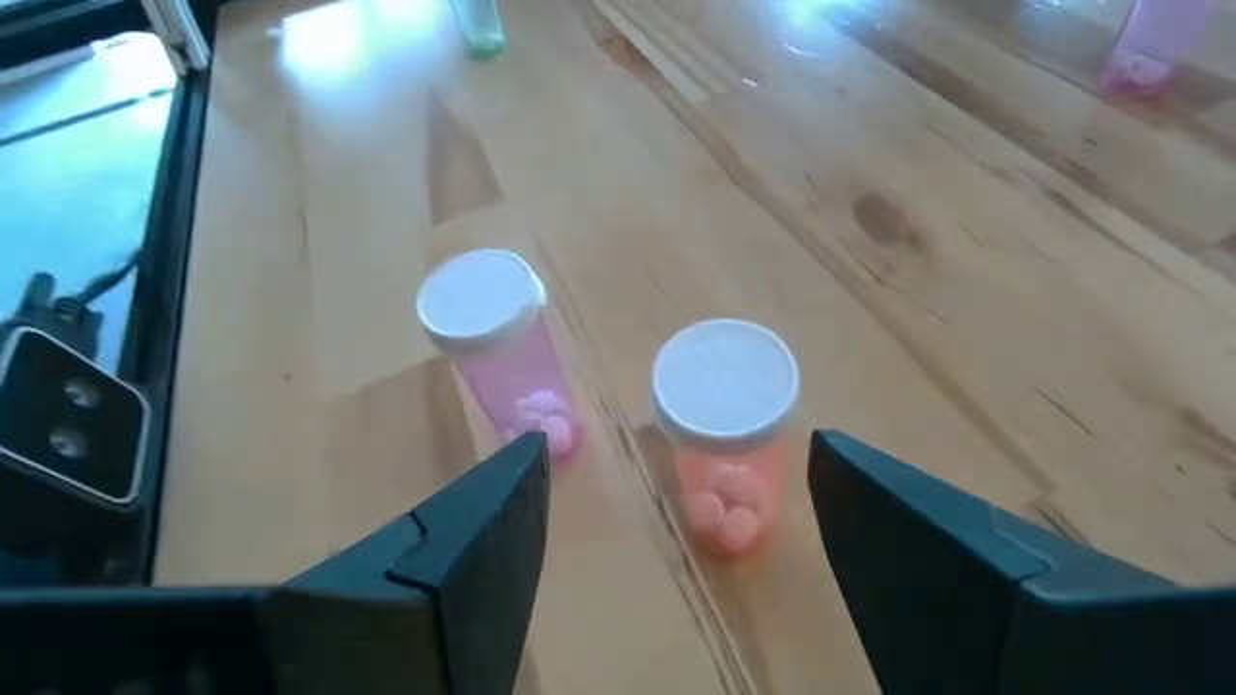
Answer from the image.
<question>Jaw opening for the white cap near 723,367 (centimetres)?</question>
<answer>2.6 centimetres.</answer>
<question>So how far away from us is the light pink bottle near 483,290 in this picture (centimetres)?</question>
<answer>13.5 centimetres.</answer>
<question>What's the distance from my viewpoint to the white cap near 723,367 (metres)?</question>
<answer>0.115 metres.</answer>
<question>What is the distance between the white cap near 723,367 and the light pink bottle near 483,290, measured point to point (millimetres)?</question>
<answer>55 millimetres.</answer>
